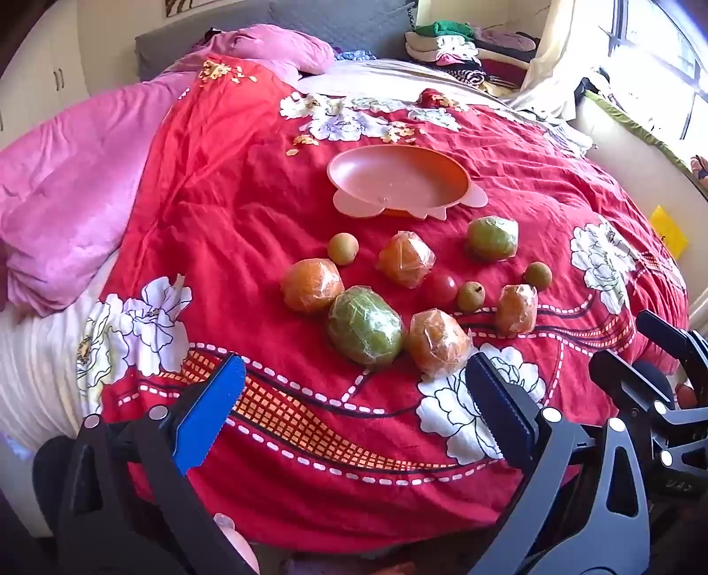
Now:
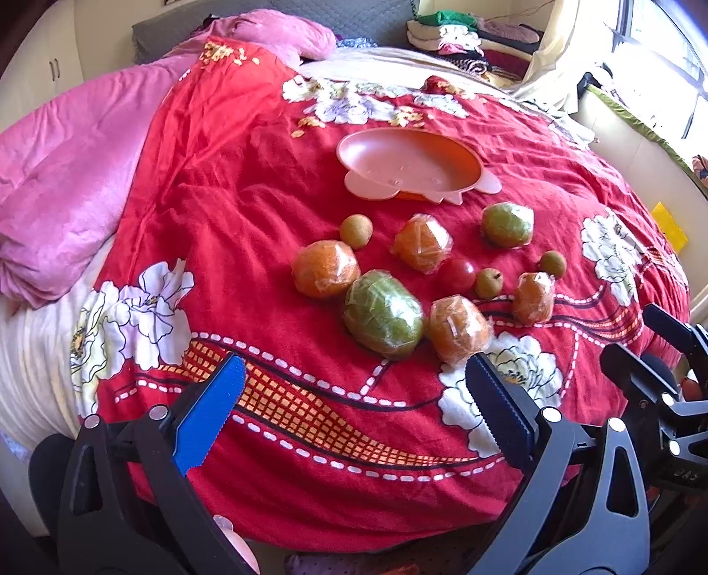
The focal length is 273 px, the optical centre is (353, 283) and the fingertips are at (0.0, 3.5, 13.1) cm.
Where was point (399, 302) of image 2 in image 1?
[378, 316]
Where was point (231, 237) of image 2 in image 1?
[226, 255]
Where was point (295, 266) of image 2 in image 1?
[283, 283]
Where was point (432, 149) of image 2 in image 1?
[421, 165]
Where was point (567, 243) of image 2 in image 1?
[555, 253]
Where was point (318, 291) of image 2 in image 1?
[304, 306]
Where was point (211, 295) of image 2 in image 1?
[208, 309]
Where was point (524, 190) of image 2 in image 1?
[512, 202]
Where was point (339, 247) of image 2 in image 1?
[323, 265]
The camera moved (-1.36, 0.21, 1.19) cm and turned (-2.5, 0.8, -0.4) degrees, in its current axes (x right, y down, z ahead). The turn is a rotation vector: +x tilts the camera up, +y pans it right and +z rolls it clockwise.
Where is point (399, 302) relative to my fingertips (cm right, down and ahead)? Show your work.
Match in image 1: (378, 316)
Lens distortion: small
Corrected for the turn = (378, 316) rotated by (2.5, -0.8, 0.4) degrees = (374, 304)
Shift in x = 374 − 399 = -25 px
Pixels from centre = 374 − 353 = 21 px
Depth = (focal length × move right − pixels from centre × move ahead) ÷ shift = (273 × (-1.36) − 21 × 1.19) ÷ (-25) = (-371.28 − 24.99) ÷ (-25) = -396.27 ÷ (-25) = 15.9 cm
Right of the camera = (x − centre x) × depth ÷ focal length = (399 − 353) × 15.9 ÷ 273 = 2.7 cm
Down from the camera = (y − centre y) × depth ÷ focal length = (302 − 283) × 15.9 ÷ 273 = 1.1 cm
From the fingertips = (right, down, depth) − fingertips = (2.7, 1.1, 15.9) − (0.0, 3.5, 13.1) = (2.7, -2.4, 2.8) cm
Between the fingers? no
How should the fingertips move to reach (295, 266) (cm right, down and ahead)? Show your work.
Match in image 1: (283, 283)
Lens distortion: small
Corrected for the turn = (283, 283) rotated by (2.5, -0.8, 0.4) degrees = (279, 271)
Shift in x = 279 − 295 = -16 px
Pixels from centre = 279 − 353 = -74 px
Depth = (focal length × move right − pixels from centre × move ahead) ÷ shift = (273 × (-1.36) − (-74) × 1.19) ÷ (-16) = (-371.28 − (-88.06)) ÷ (-16) = -283.22 ÷ (-16) = 17.7 cm
Right of the camera = (x − centre x) × depth ÷ focal length = (295 − 353) × 17.7 ÷ 273 = -3.8 cm
Down from the camera = (y − centre y) × depth ÷ focal length = (266 − 283) × 17.7 ÷ 273 = -1.1 cm
From the fingertips = (right, down, depth) − fingertips = (-3.8, -1.1, 17.7) − (0.0, 3.5, 13.1) = (-3.8, -4.6, 4.6) cm
Between the fingers? no
